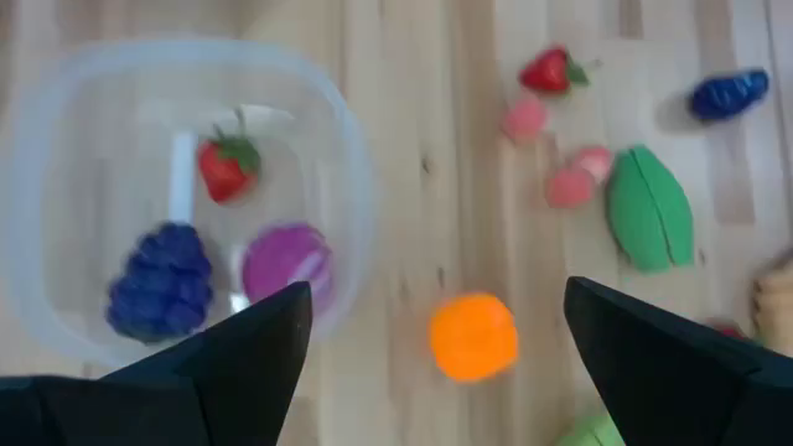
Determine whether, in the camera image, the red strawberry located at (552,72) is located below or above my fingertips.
above
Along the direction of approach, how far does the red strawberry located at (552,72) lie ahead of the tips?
approx. 0.200 meters
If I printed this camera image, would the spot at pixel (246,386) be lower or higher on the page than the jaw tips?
lower
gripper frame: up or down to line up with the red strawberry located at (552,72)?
up
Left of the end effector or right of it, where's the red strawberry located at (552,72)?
right
